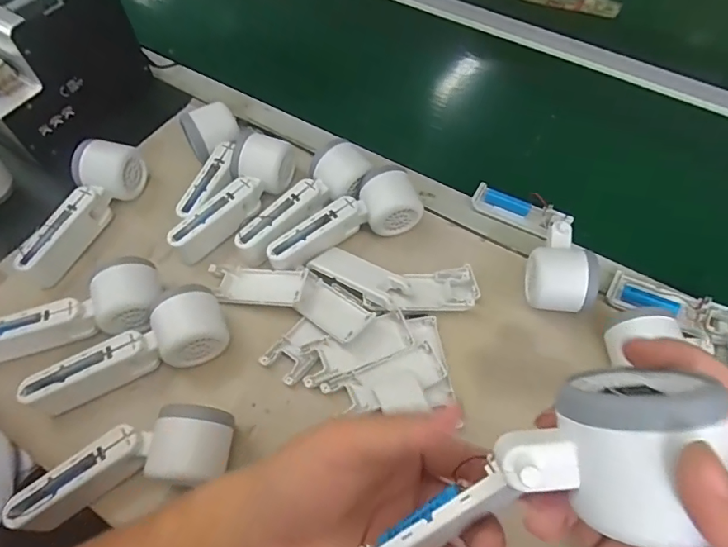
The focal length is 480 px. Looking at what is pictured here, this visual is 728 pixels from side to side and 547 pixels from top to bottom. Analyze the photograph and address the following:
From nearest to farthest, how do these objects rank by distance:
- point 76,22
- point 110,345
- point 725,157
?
point 110,345, point 76,22, point 725,157

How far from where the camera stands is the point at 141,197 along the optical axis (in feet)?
1.798

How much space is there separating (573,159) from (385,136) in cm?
28.8

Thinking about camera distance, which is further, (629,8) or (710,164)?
(629,8)

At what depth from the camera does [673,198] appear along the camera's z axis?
0.668 metres

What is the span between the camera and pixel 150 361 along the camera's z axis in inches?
16.72

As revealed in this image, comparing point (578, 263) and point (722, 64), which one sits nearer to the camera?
point (578, 263)

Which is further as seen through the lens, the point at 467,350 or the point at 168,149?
the point at 168,149

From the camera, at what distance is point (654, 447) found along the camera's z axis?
16.2 cm

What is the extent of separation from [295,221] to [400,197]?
0.109 meters

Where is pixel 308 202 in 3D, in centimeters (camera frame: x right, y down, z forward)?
(-5.7, -7.3, 49.6)

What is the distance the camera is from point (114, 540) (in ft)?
0.831

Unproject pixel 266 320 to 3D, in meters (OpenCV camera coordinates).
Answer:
(-0.094, 0.045, 0.463)

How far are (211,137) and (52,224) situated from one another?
182 millimetres

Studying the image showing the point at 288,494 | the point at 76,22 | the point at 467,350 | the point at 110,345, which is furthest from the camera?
the point at 76,22

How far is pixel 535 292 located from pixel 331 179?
23.5 cm

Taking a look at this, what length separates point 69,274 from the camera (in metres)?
0.492

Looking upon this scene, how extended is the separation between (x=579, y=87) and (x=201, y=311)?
24.32 inches

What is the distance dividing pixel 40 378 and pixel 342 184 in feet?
1.066

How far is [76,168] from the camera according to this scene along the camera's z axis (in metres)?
0.511

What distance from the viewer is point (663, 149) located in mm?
671

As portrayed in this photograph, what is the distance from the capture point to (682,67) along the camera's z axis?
965 mm

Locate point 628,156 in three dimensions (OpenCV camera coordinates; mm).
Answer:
(383, -169, 700)
